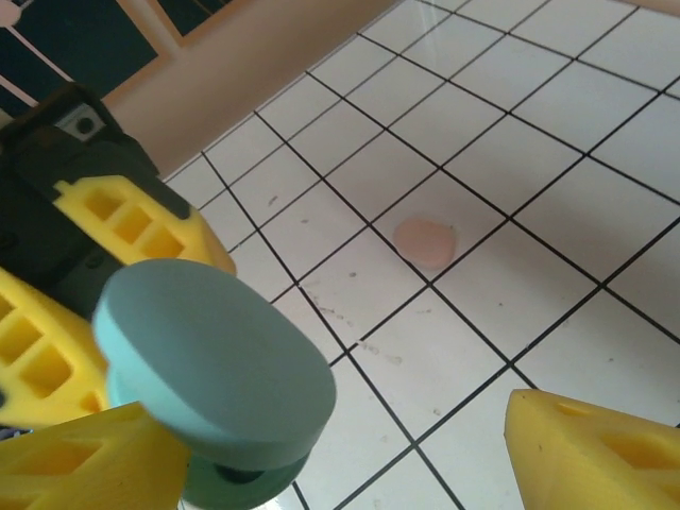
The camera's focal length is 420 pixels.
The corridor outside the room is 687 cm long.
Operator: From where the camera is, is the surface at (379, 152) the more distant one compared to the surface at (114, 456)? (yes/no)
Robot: yes
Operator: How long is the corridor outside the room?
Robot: The corridor outside the room is 687 cm long.
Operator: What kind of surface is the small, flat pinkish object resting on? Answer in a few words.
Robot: A white surface with dark grid lines
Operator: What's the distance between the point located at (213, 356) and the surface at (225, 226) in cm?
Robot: 46.4
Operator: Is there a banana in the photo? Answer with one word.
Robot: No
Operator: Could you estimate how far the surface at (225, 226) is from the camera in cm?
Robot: 53.0
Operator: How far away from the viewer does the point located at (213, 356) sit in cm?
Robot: 8.5
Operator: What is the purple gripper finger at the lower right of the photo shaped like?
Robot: The gripper finger at the lower right is yellow, not purple.
